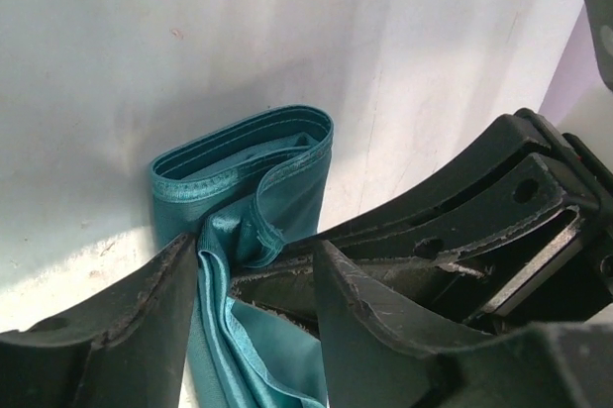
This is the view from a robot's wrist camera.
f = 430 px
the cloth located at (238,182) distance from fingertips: 0.9 inches.
